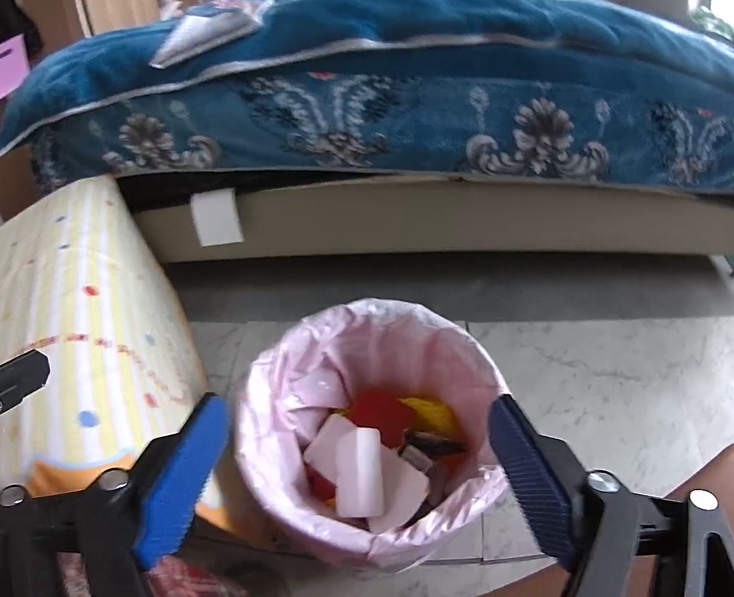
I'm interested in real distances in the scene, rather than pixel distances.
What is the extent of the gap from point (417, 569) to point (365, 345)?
0.339m

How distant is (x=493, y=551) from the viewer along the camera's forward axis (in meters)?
0.469

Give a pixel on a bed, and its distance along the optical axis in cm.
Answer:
(416, 74), 43.7 cm

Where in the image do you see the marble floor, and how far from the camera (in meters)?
(640,362), 0.648 meters

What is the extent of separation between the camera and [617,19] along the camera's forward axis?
358mm

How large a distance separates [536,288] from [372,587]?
0.660 meters

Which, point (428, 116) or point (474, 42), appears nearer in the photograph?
point (474, 42)

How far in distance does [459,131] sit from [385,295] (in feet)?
1.318

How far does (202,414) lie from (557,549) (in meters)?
0.095

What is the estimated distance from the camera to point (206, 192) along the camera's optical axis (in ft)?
1.984

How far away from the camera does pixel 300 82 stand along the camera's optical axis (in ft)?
1.478

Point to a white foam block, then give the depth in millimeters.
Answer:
[359, 471], 429 millimeters

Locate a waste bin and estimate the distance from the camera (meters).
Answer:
(371,426), 0.473 meters

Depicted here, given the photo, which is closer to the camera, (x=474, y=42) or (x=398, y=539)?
(x=398, y=539)

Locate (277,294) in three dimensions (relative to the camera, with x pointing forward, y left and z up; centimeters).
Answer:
(84.1, 19.3, 1.0)

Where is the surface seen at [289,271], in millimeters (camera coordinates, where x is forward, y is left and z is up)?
(886, 176, 61)

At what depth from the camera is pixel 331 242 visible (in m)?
0.694

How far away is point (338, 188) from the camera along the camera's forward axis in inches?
23.92

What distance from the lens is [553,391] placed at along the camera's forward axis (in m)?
0.636

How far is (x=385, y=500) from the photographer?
426 mm

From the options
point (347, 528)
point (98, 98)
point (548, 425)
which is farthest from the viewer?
point (548, 425)
